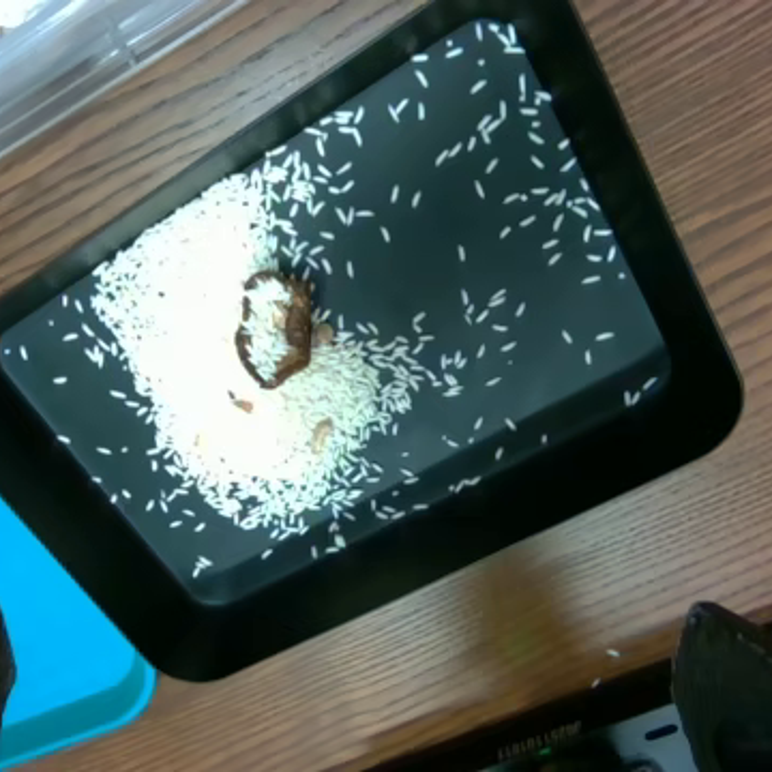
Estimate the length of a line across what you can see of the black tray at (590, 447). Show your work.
Actual size ~ 27.4 cm
Opposite edges: (3, 493), (653, 189)
Apparent size = sqrt((653 - 3)**2 + (493 - 189)**2) = 718 px
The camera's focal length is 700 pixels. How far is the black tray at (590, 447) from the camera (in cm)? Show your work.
Distance = focal length * actual size / apparent size = 700 * 27.4 / 718 = 26.7 cm
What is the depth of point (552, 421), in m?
0.300
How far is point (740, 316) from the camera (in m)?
0.281
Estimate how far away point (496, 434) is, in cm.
30.3
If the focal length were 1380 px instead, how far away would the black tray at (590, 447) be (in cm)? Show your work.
Distance = focal length * actual size / apparent size = 1380 * 27.4 / 718 = 52.7 cm
